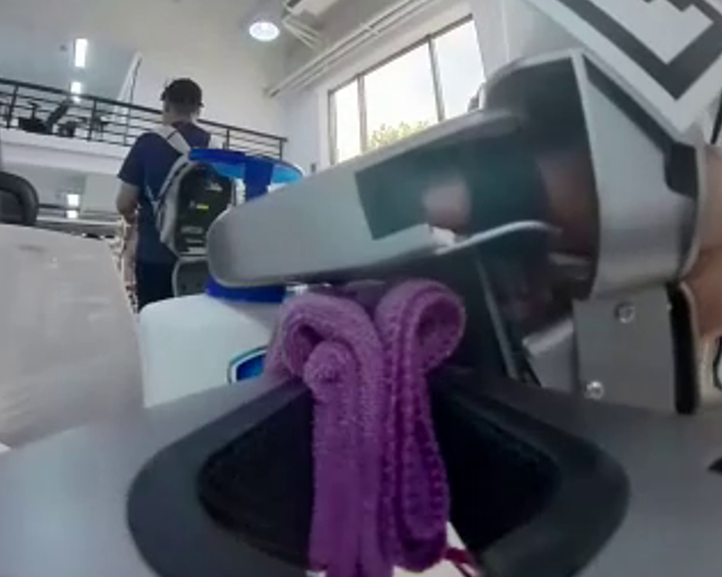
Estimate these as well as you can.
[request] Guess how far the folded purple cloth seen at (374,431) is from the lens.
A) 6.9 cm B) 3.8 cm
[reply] A
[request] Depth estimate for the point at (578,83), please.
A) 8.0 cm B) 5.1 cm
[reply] A
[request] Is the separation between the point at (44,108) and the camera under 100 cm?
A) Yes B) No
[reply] B
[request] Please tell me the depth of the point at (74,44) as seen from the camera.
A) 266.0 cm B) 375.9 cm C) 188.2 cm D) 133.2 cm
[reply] B
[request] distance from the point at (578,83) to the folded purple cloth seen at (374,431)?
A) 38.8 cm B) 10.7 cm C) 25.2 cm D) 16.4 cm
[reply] B
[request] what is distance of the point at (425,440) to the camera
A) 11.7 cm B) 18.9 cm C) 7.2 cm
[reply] C
